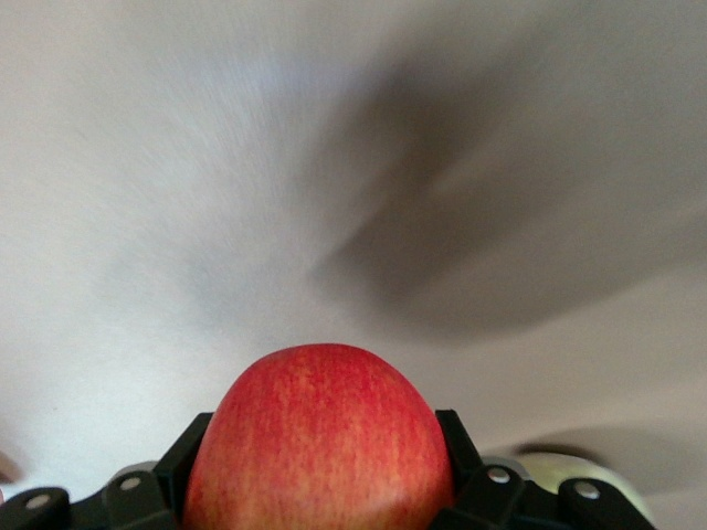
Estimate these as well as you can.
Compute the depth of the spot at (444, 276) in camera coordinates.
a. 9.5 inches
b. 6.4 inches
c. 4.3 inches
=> b
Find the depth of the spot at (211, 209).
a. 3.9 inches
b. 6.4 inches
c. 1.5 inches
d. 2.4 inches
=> b
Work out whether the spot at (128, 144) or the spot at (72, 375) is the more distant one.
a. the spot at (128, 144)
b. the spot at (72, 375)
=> b
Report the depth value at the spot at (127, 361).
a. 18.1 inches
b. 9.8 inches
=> b
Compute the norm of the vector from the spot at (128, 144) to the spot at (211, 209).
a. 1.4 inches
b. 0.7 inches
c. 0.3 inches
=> a
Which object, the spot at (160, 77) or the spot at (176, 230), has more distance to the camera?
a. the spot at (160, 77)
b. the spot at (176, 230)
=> b
